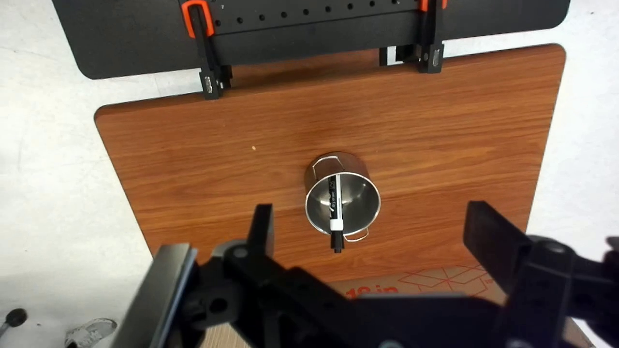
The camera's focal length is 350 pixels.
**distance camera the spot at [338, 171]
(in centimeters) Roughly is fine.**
approx. 43 cm

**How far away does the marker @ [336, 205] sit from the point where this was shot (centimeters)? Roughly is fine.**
approx. 46 cm

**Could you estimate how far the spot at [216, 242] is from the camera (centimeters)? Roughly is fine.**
approx. 55 cm

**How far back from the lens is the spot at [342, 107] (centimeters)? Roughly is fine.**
approx. 46 cm

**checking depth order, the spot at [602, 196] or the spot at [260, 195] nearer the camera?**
the spot at [260, 195]

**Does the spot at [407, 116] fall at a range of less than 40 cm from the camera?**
nope

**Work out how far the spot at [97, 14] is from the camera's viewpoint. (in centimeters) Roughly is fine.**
approx. 40 cm

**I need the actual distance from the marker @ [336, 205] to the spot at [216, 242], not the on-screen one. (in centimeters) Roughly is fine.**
approx. 21 cm

